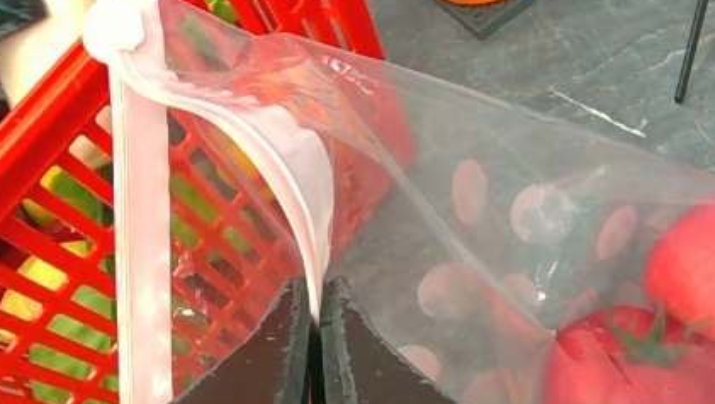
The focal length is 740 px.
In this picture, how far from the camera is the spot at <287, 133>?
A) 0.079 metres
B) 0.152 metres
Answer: B
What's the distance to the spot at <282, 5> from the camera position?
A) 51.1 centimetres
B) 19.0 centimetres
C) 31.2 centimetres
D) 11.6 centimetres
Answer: C
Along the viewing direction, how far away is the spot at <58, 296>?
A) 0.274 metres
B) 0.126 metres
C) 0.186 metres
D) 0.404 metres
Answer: A
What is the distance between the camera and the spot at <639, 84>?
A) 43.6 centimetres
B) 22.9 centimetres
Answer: A
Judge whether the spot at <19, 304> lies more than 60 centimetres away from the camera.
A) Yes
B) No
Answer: B
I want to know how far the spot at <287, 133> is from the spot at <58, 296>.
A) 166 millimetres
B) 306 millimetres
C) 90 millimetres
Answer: A
